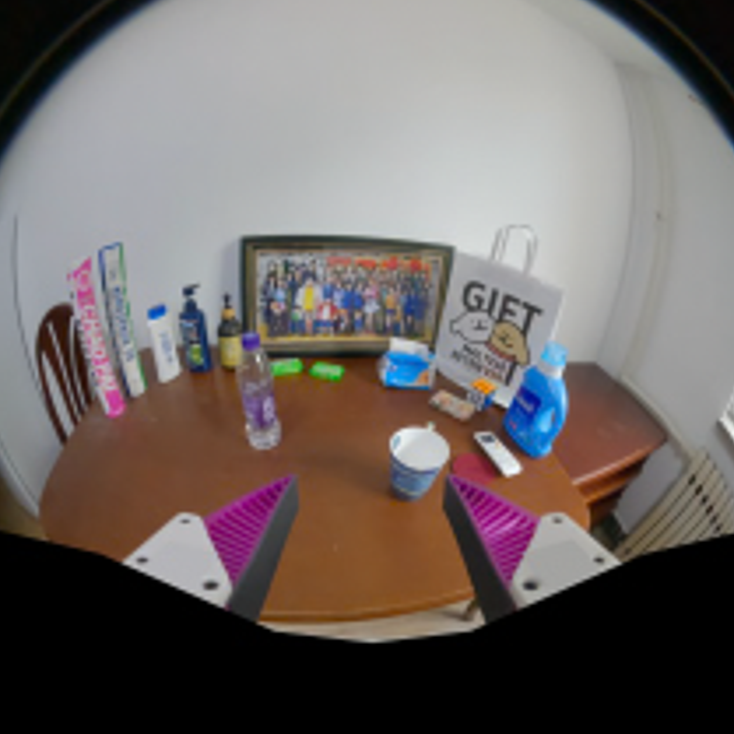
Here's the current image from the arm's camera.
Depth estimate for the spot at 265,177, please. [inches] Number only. 26.9
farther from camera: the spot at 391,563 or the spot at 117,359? spot at 117,359
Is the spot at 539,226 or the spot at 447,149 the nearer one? spot at 447,149
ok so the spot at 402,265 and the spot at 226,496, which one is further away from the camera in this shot spot at 402,265
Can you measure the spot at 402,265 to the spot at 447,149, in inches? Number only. 15.6
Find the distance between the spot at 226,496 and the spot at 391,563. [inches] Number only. 11.4
